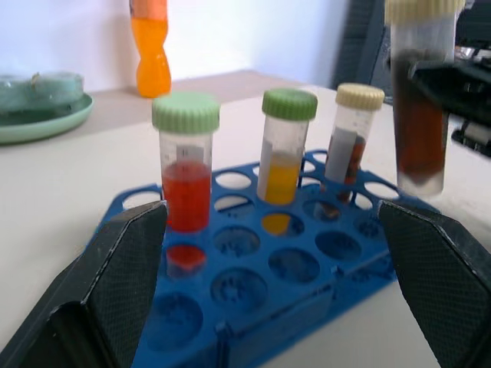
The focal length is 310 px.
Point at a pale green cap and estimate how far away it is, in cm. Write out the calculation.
Location: (182, 113)
Edge pixels: (152, 113), (219, 113)
Size in pixels = 219 - 152 = 67 px
Actual size ≈ 3.5 cm
Depth = focal length * actual size / size in pixels = 310 * 3.5 / 67 = 16.2 cm
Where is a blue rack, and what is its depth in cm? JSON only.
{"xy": [266, 287], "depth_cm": 15.5}
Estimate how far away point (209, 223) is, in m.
0.197
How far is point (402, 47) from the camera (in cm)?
17.3
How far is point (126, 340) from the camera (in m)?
0.067
